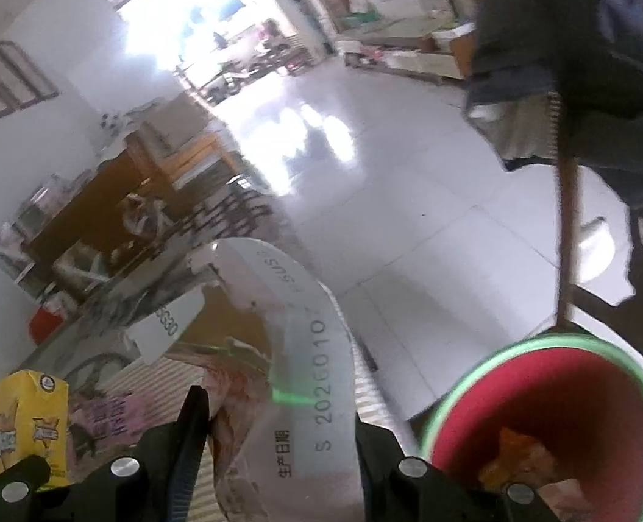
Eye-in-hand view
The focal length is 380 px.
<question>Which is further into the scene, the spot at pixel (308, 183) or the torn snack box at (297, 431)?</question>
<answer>the spot at pixel (308, 183)</answer>
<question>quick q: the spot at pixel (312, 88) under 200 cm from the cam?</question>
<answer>no</answer>
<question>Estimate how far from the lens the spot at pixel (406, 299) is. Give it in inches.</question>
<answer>50.9 in</answer>
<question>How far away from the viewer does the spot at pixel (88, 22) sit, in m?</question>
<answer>2.410 m</answer>
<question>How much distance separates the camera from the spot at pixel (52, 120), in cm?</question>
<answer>202.5 cm</answer>
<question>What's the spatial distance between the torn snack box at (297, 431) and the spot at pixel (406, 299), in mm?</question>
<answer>1260 mm</answer>
